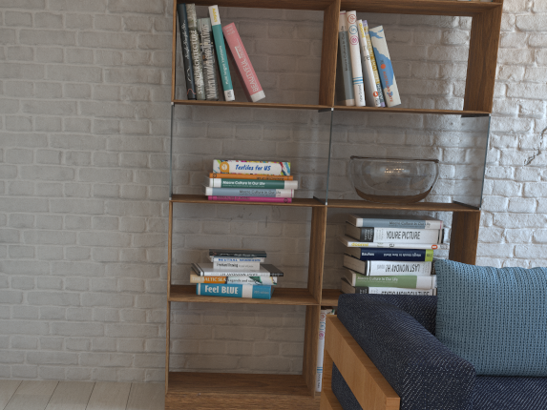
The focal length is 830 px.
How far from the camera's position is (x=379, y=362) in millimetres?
2431

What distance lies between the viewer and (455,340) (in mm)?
2889

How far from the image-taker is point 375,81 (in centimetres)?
360

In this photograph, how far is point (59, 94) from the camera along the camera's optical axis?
381 centimetres

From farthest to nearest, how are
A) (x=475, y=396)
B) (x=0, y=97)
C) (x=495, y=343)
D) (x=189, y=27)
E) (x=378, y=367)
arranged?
(x=0, y=97) → (x=189, y=27) → (x=495, y=343) → (x=475, y=396) → (x=378, y=367)

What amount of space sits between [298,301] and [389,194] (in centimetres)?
60

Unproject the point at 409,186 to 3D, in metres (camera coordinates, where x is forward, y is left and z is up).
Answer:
(3.61, -0.57, 0.07)

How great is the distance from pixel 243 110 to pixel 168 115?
1.13 feet

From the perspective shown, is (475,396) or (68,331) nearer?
(475,396)

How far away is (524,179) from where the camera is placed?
13.3 feet

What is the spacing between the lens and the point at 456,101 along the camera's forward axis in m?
3.99

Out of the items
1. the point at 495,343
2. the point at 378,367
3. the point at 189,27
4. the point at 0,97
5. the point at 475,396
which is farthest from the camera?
the point at 0,97

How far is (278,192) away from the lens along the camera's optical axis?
11.8ft

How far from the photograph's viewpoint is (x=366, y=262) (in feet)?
11.9

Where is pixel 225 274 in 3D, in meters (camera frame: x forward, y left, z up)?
(3.60, 0.21, -0.30)

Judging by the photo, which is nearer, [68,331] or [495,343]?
[495,343]

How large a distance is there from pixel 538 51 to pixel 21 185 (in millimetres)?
2439

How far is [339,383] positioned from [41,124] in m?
1.84

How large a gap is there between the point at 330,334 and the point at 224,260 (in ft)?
2.43

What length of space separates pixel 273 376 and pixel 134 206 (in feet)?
3.41

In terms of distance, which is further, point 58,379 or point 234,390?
point 58,379

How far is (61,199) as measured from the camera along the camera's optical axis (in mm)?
3849

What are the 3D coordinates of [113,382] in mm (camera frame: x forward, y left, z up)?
(3935, 778, -860)
